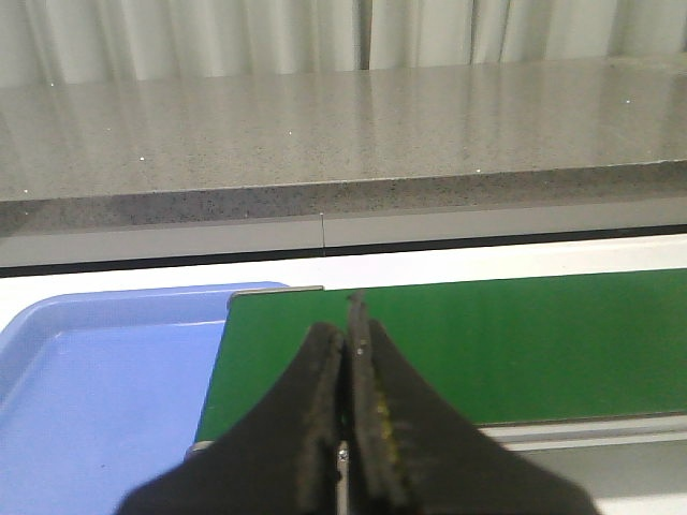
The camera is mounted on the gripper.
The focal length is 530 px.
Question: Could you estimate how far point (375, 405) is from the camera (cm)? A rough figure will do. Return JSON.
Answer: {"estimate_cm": 8}

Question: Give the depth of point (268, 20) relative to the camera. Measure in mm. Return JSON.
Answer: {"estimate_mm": 1042}

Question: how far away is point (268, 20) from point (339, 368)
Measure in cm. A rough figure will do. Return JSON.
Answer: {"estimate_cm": 106}

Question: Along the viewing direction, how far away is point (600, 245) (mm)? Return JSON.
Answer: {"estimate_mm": 622}

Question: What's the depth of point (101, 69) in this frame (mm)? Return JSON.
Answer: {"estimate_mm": 1079}

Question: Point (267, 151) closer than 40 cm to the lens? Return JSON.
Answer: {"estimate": false}

